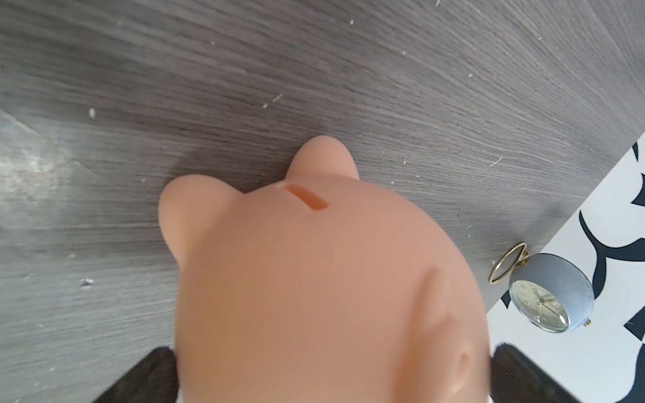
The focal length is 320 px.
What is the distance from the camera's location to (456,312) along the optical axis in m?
0.088

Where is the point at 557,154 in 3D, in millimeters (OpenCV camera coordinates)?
(231, -44, 313)

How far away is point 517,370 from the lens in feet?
0.279

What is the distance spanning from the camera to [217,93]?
0.113 m

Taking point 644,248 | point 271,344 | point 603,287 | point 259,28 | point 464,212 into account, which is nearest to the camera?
point 271,344

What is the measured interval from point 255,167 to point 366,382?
0.301 feet

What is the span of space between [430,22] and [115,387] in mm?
163

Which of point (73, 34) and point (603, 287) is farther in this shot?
point (603, 287)

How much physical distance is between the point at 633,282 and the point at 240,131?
0.643 meters

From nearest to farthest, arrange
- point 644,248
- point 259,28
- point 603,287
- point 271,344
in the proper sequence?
point 271,344
point 259,28
point 644,248
point 603,287

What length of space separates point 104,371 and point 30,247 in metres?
0.086

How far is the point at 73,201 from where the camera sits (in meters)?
0.112

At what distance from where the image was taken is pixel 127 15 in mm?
88

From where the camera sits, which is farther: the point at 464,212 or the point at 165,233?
the point at 464,212

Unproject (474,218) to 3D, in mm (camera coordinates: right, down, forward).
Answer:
(140, 14, 298)

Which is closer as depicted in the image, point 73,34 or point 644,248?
point 73,34

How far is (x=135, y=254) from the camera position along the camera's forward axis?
13.7 centimetres

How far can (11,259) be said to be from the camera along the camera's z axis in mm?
113

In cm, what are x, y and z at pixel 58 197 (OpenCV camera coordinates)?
(-8.7, -0.2, 10.8)

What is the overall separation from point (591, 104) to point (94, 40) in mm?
366

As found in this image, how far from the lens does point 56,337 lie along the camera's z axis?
14.2cm

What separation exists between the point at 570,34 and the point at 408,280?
218mm

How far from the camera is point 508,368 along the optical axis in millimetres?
88
